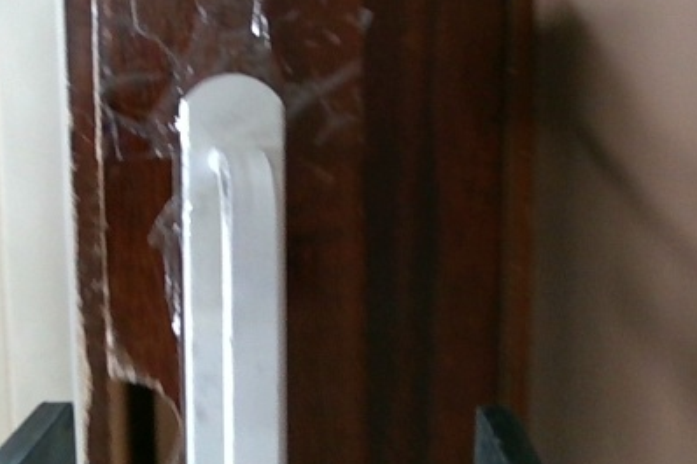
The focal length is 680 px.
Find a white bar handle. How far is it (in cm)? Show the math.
Pixel: (232, 330)
Opposite edges: (184, 323), (284, 322)
Apparent span = sqrt((284 - 184)^2 + (323 - 322)^2) = 100 px
Physical span ≈ 2.5 cm
Depth = focal length * physical span / apparent span = 680 * 2.5 / 100 = 17.0 cm
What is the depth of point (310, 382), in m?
0.21
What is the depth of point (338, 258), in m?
0.20
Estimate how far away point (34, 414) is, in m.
0.14
